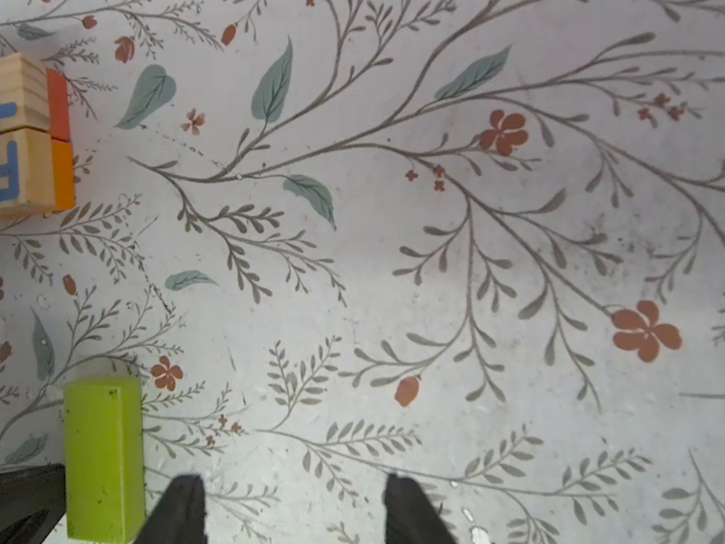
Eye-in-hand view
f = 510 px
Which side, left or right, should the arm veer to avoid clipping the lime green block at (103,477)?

right

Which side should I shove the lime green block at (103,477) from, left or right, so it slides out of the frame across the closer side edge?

right

